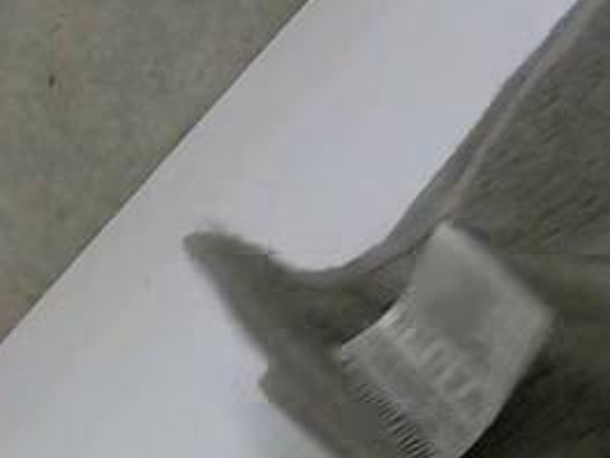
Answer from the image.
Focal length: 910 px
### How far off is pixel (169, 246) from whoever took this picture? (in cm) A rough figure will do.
Approximately 55 centimetres

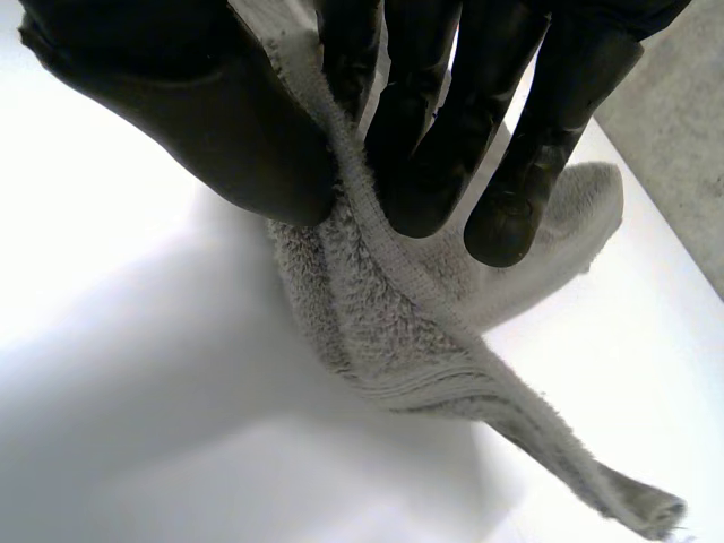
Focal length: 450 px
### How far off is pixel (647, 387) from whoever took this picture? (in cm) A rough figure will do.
Approximately 37 centimetres

